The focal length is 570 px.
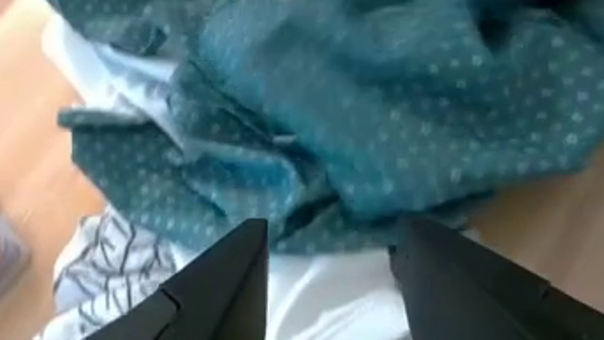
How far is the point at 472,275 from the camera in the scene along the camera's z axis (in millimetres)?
79

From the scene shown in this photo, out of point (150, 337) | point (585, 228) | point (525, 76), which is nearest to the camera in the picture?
point (150, 337)

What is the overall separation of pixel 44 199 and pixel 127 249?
0.089 meters

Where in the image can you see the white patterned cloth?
(305, 333)

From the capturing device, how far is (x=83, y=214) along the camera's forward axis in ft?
1.086

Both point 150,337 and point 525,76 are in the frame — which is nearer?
point 150,337

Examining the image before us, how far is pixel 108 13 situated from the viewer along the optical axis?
1.020ft

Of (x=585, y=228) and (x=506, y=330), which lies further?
(x=585, y=228)

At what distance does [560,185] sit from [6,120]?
0.341m

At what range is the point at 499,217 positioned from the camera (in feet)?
0.890

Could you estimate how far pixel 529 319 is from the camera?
67 millimetres

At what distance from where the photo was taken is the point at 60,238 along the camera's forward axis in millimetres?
329

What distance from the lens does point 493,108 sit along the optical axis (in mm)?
227

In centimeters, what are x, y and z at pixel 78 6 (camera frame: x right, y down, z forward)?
(-12.5, -9.2, 30.9)

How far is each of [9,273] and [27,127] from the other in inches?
3.95

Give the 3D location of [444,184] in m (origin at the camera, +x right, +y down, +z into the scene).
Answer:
(0.053, 0.005, 0.216)

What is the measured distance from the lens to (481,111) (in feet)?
0.746
